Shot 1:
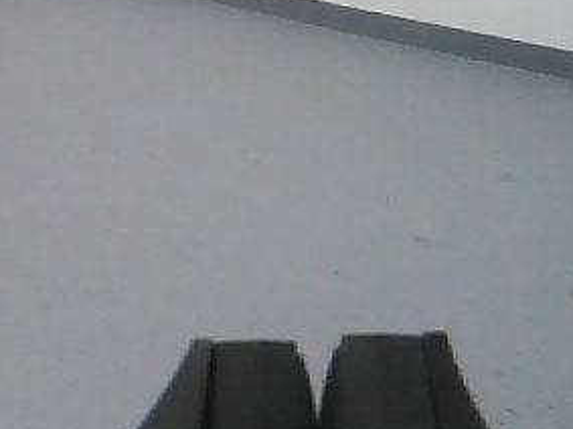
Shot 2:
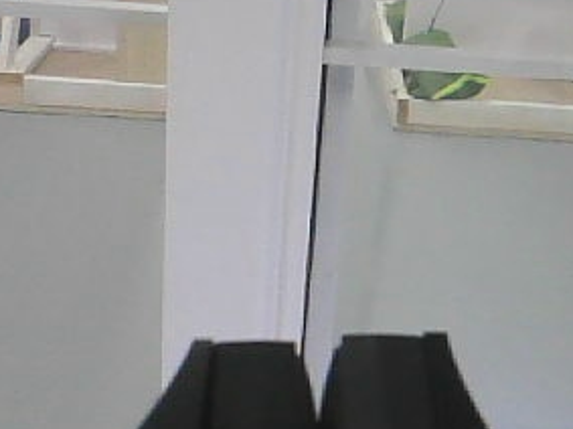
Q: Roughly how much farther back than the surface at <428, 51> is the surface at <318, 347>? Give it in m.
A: Around 0.08 metres
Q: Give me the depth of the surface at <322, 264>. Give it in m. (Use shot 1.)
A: Around 2.05 metres
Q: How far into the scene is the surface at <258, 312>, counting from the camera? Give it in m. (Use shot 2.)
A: Around 0.55 metres
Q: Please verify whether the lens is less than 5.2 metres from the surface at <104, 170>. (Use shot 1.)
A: Yes
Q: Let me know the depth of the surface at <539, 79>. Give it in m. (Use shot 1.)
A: Around 3.03 metres
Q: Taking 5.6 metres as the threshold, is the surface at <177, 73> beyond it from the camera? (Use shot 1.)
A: No
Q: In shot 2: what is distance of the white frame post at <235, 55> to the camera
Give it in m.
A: Around 0.49 metres
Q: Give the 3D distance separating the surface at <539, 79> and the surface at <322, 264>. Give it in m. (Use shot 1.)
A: Around 1.31 metres
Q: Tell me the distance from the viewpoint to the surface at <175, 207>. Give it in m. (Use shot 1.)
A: Around 2.28 metres
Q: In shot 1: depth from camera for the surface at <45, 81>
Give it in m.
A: Around 3.03 metres
